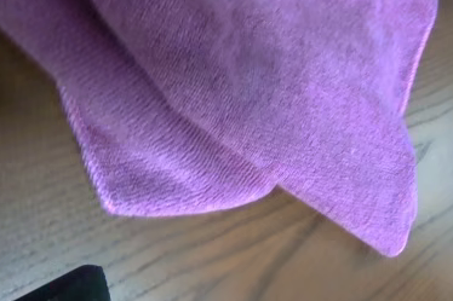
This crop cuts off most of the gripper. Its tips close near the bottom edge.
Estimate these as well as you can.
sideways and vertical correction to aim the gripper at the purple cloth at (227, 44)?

It needs 25 millimeters to the left and 38 millimeters up.

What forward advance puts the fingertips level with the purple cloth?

Something like 104 millimeters.

